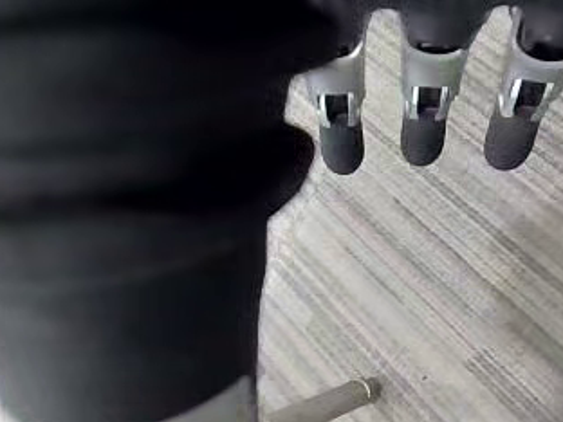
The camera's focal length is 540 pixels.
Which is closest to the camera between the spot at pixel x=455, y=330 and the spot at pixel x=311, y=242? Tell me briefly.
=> The spot at pixel x=455, y=330 is in front.
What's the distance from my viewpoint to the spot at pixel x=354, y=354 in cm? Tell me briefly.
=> Its depth is about 70.0 cm.
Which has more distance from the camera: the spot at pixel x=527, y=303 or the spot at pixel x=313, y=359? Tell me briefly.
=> It's the spot at pixel x=313, y=359.
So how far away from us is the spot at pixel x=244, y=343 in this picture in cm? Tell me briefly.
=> I'd estimate 7.1 cm.
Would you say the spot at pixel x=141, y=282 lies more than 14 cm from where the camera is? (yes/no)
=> No.
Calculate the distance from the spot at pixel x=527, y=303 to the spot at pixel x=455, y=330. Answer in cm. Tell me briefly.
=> The distance is about 9.0 cm.
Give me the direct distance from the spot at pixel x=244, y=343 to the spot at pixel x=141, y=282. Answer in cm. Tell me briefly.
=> Around 1.9 cm, point to point.
